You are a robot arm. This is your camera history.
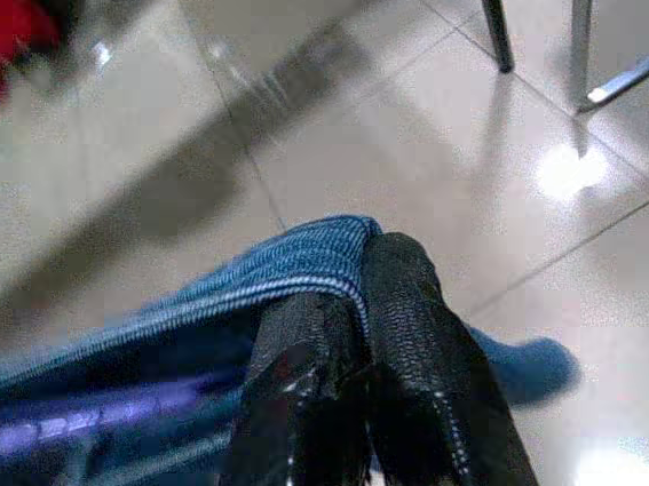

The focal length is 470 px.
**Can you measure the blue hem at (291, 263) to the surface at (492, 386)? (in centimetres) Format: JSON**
{"answer_cm": 3.9}

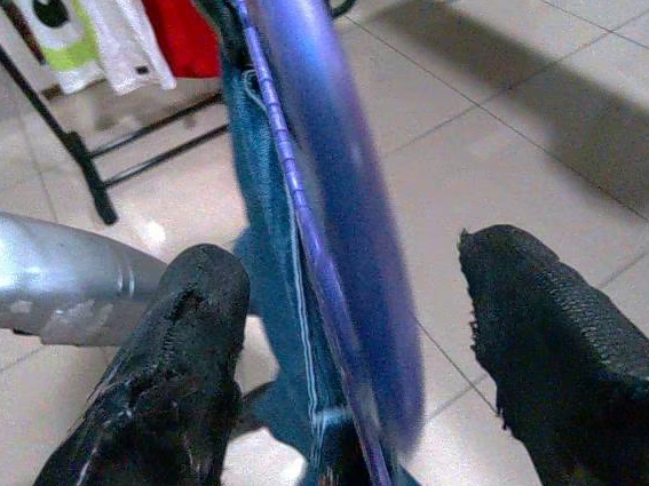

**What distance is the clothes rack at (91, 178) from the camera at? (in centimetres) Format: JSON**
{"answer_cm": 116.8}

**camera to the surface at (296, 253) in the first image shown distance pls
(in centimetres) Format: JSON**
{"answer_cm": 8.5}

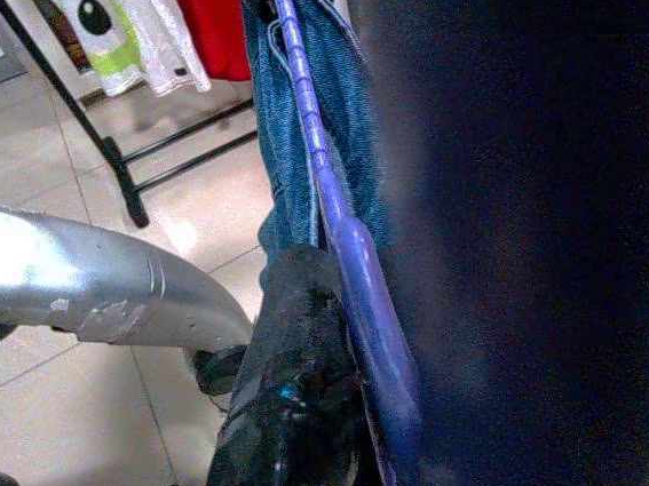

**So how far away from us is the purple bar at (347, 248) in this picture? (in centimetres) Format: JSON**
{"answer_cm": 7.5}

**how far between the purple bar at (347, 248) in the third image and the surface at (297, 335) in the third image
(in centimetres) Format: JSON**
{"answer_cm": 1.9}

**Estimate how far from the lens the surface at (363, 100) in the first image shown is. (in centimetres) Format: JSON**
{"answer_cm": 100.3}

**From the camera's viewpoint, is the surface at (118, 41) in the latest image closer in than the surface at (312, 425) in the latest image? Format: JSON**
{"answer": false}

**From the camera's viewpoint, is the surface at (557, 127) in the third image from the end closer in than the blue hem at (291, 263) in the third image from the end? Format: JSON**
{"answer": false}

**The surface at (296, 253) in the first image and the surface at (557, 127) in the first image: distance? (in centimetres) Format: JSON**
{"answer_cm": 83.3}

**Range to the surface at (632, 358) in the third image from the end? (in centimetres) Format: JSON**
{"answer_cm": 62.0}

